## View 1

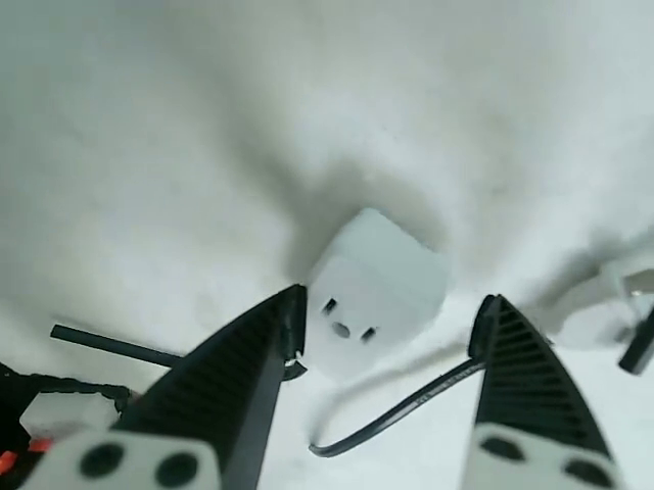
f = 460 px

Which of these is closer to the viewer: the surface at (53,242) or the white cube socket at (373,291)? Of the surface at (53,242) and the white cube socket at (373,291), the shallower in depth is the white cube socket at (373,291).
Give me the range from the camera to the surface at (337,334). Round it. From the lens, the surface at (337,334) is about 13 centimeters away.
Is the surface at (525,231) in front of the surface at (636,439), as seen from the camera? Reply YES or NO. YES
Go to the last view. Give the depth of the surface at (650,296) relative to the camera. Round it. The surface at (650,296) is at a depth of 11 centimeters.
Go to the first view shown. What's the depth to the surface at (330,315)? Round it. The z-distance from the camera to the surface at (330,315) is 13 centimeters.
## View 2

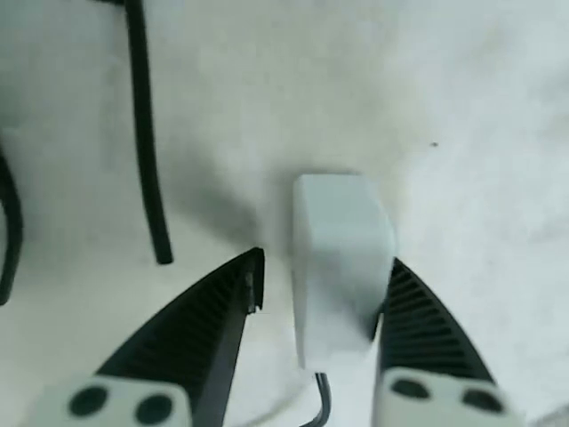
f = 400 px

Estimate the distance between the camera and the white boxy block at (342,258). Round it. The estimated depth of the white boxy block at (342,258) from the camera is 10 centimeters.
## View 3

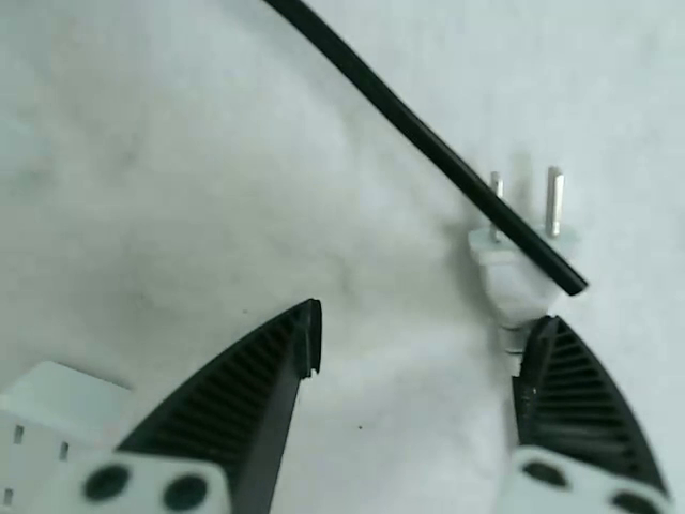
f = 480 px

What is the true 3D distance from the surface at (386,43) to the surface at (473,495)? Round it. The distance of the surface at (386,43) from the surface at (473,495) is about 13 centimeters.
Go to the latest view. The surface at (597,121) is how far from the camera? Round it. Looking through the camera, the surface at (597,121) is about 11 centimeters away.
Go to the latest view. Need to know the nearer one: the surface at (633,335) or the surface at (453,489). Weighing the surface at (633,335) against the surface at (453,489) for camera distance, the nearer is the surface at (633,335).
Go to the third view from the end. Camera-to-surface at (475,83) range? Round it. The surface at (475,83) is at a depth of 9 centimeters.
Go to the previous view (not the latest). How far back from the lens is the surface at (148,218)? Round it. As far as I can tell, the surface at (148,218) is 13 centimeters from the camera.
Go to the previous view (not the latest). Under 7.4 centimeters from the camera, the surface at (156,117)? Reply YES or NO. NO
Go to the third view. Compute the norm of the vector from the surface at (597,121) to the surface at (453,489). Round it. The straight-line distance between the surface at (597,121) and the surface at (453,489) is 11 centimeters.
